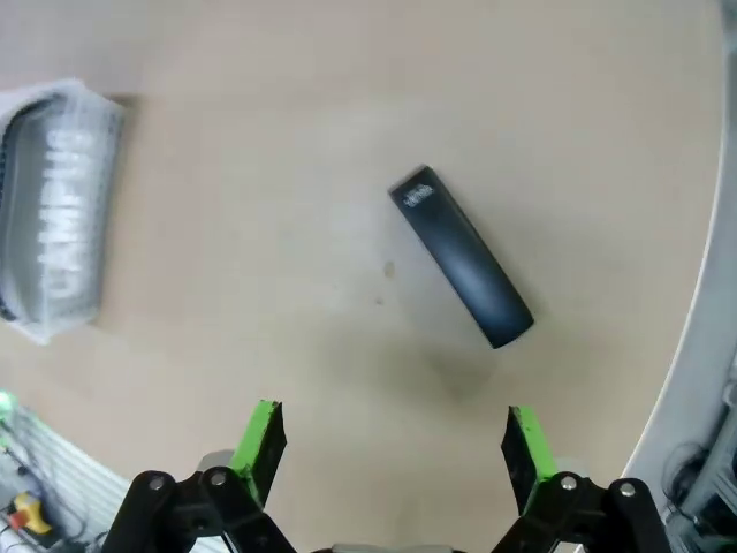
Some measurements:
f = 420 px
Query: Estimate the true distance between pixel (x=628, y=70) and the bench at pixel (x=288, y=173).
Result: 24.1 cm
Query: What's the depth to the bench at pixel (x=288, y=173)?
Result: 27.6 cm
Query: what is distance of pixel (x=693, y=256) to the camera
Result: 21.0 cm
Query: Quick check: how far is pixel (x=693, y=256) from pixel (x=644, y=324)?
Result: 5.7 cm
